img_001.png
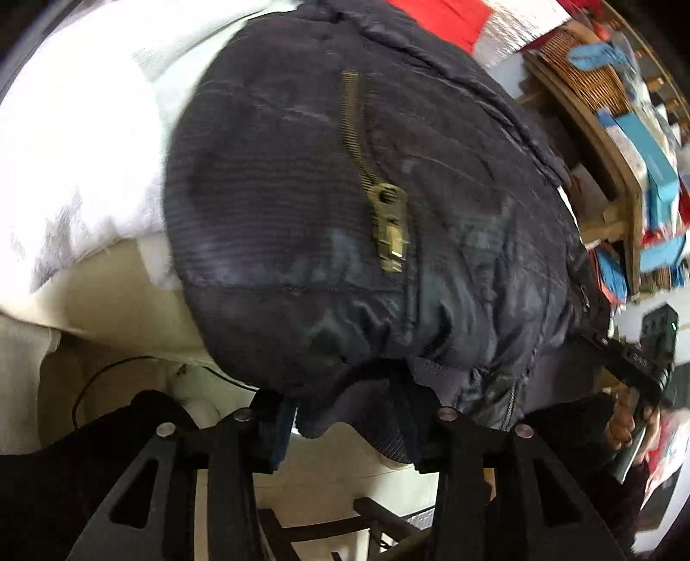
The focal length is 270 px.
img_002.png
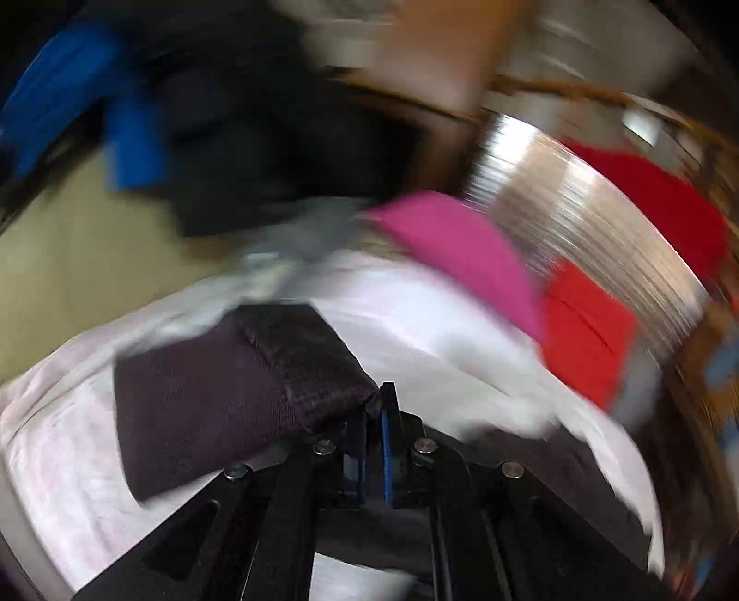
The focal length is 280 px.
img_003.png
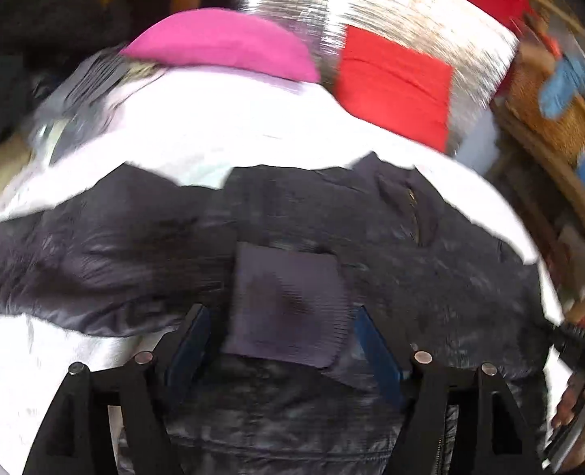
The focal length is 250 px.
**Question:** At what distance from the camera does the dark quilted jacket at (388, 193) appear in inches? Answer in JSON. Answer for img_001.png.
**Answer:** {"value_in": 3.6}

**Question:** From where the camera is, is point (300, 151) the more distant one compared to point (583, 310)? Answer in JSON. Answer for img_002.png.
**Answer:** {"value": false}

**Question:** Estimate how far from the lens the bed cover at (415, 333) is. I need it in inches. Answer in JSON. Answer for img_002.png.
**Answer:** {"value_in": 20.5}

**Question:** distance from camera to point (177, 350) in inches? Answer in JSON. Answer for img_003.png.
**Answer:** {"value_in": 2.9}

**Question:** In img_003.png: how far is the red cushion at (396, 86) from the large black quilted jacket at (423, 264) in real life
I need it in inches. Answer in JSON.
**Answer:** {"value_in": 24.3}

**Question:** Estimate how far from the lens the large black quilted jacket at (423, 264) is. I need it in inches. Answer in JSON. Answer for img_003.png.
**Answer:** {"value_in": 10.2}

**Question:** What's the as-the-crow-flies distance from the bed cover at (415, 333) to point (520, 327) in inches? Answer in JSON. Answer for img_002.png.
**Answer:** {"value_in": 8.4}

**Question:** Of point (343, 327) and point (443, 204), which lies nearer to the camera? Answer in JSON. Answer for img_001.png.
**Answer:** {"value": "point (343, 327)"}

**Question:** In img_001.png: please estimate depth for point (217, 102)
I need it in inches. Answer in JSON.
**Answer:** {"value_in": 2.7}

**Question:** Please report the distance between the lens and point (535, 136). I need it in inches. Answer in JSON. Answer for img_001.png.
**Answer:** {"value_in": 9.3}

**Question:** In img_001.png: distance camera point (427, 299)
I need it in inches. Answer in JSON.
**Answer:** {"value_in": 3.6}

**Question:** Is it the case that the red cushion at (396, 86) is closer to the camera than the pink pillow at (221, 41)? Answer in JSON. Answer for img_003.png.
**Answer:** {"value": false}

